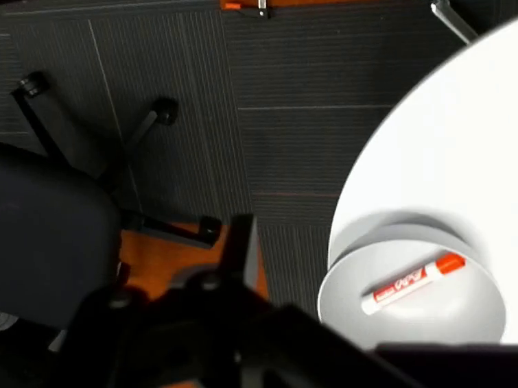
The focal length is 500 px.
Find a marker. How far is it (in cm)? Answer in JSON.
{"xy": [424, 275], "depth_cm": 48.3}
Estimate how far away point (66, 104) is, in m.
1.375
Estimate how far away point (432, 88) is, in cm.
42.9
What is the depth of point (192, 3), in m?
1.186
